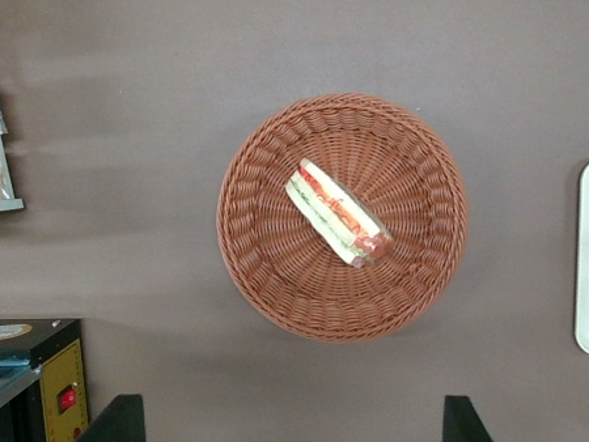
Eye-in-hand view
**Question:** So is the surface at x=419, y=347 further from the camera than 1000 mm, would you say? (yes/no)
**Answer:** no

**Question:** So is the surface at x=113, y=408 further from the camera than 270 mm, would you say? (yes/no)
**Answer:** no

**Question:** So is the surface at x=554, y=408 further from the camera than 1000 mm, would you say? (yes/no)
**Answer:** no

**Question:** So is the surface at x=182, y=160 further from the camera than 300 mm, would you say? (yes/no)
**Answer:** yes

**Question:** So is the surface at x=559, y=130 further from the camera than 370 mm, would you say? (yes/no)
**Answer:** yes

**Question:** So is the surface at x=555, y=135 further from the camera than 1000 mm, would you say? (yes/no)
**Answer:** no

